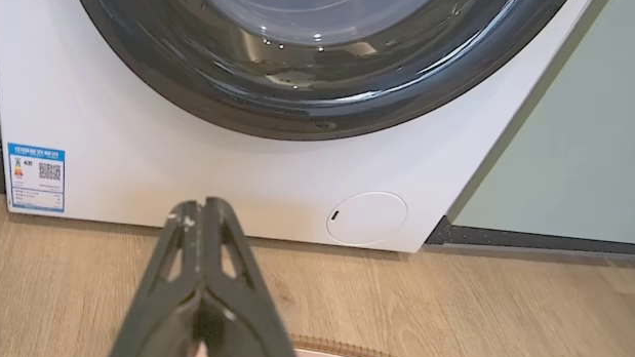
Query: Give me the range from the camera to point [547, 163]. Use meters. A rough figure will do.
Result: It's roughly 0.77 meters from the lens.
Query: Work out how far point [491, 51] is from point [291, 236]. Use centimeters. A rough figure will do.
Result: About 37 centimeters.
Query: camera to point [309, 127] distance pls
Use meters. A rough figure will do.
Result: Its depth is about 0.57 meters.
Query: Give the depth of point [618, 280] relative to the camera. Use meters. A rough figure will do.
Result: Looks like 1.02 meters.
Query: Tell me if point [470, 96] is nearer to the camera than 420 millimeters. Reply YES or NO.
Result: NO
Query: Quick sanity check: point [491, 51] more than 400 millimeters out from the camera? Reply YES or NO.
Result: YES
